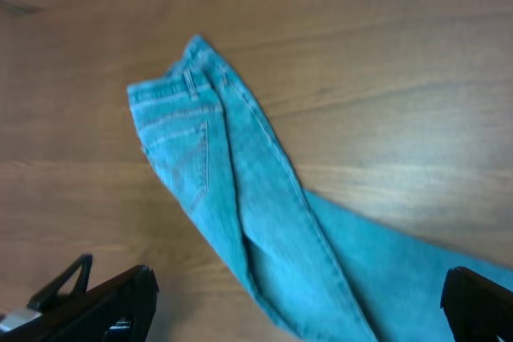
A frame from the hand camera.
Query: Is the jeans at (341,276) left or right of the gripper, and by how much?
(1) 5.8 centimetres to the left
(2) 5.8 centimetres to the right
Result: (2)
Query: What's the forward offset of the jeans at (341,276) from the fingertips along the tool axis?
(1) 14.0 centimetres
(2) 26.5 centimetres
(3) 7.4 centimetres
Result: (2)
